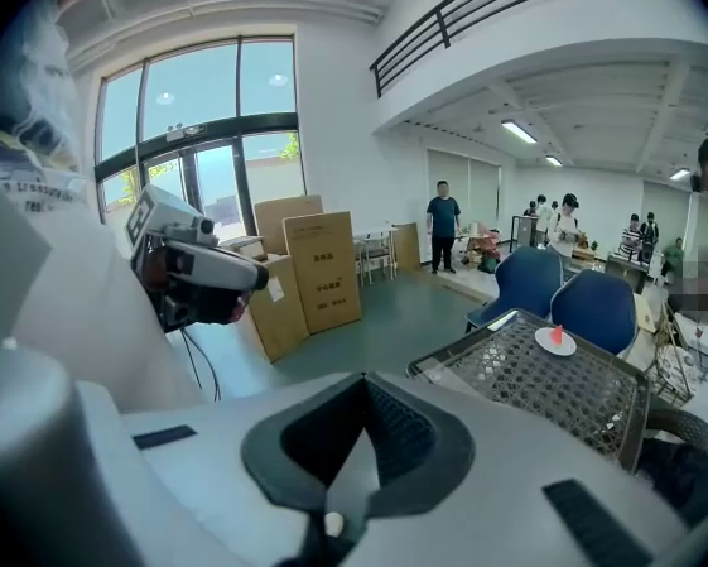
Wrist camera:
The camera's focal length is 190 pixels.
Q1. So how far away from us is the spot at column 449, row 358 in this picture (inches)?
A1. 20 in.

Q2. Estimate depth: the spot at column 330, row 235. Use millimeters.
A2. 1584 mm.

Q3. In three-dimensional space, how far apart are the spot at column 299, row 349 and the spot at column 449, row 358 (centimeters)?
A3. 141 cm.

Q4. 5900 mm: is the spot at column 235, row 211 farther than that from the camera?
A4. Nope.

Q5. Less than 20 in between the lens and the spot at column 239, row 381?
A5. Nope.

